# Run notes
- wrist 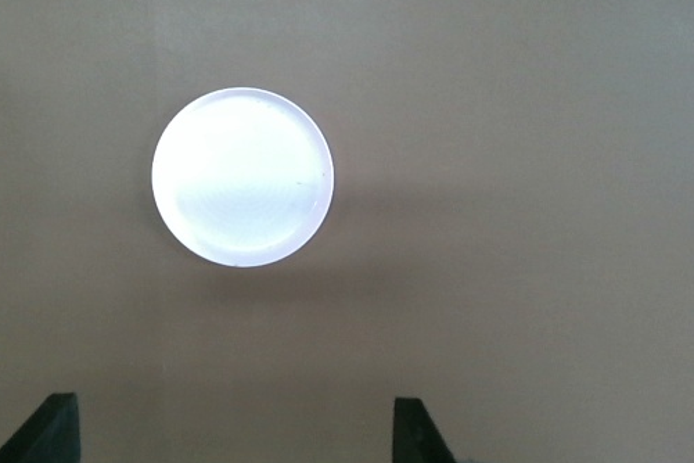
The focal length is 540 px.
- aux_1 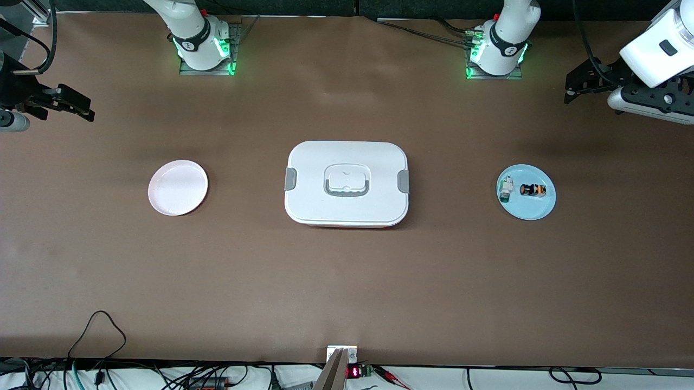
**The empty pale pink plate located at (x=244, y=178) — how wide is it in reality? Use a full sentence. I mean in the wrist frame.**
The width across the empty pale pink plate located at (x=244, y=178) works out to 18.4 cm.

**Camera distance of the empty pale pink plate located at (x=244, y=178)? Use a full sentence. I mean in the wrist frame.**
From the lens, the empty pale pink plate located at (x=244, y=178) is about 56.3 cm away.

